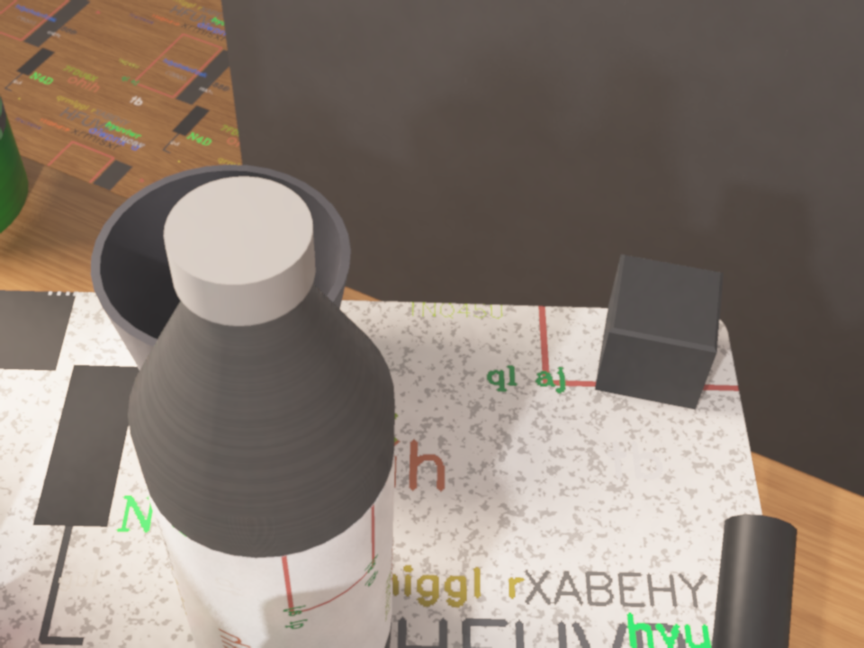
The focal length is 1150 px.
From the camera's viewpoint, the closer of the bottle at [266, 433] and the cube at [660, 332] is the bottle.
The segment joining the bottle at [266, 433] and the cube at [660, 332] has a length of 214 mm.
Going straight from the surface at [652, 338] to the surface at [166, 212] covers 185 mm.
